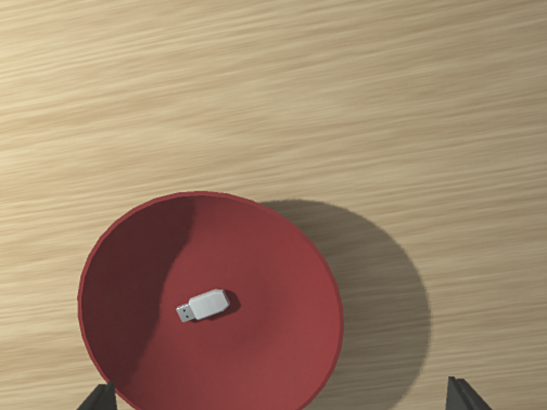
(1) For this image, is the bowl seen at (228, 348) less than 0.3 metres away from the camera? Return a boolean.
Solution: False
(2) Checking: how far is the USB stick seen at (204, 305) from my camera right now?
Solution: 0.348 metres
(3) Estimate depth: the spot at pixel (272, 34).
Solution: 0.305 metres
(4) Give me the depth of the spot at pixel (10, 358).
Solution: 0.390 metres
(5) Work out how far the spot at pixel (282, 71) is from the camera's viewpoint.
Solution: 0.310 metres
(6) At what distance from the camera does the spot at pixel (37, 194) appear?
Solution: 0.350 metres
